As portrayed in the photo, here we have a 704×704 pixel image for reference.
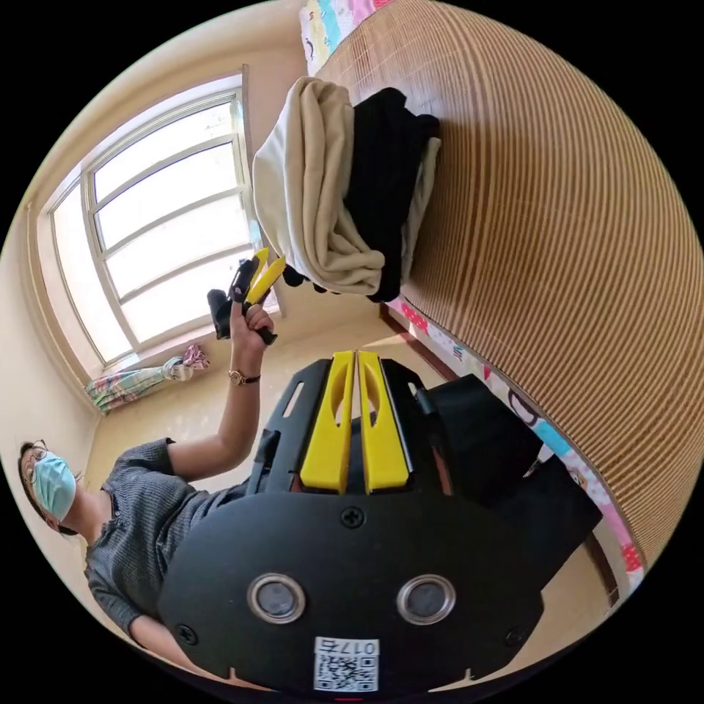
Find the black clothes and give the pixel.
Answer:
(382, 183)

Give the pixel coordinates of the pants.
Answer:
[314, 198]

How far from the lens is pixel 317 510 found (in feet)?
0.15

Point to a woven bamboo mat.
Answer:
[556, 243]

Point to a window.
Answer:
(169, 235)
